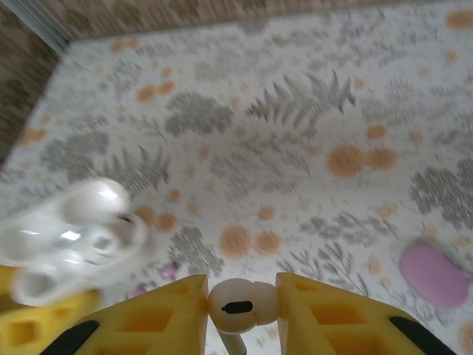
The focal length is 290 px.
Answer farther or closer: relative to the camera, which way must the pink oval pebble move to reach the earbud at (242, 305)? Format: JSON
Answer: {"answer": "closer"}
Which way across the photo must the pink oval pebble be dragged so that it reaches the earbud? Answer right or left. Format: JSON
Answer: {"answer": "left"}
